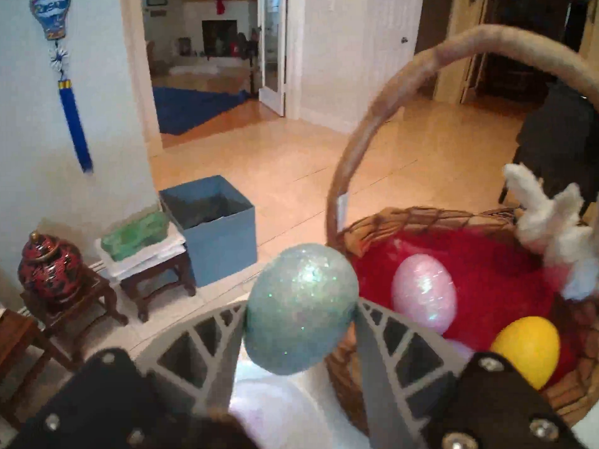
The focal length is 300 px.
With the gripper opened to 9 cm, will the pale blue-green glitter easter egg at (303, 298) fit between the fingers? yes
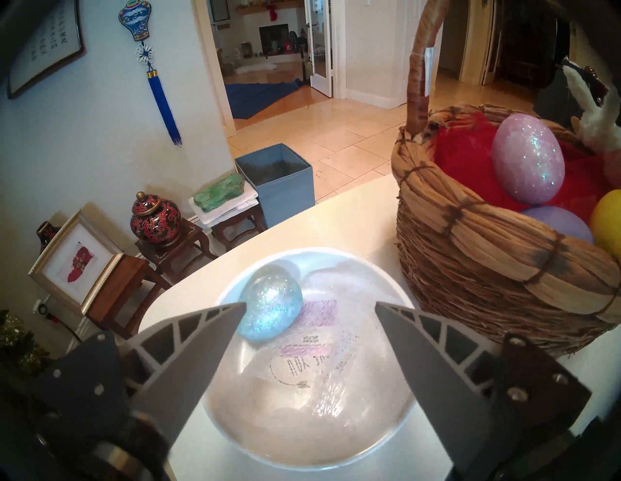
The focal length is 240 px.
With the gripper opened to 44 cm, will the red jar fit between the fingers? yes
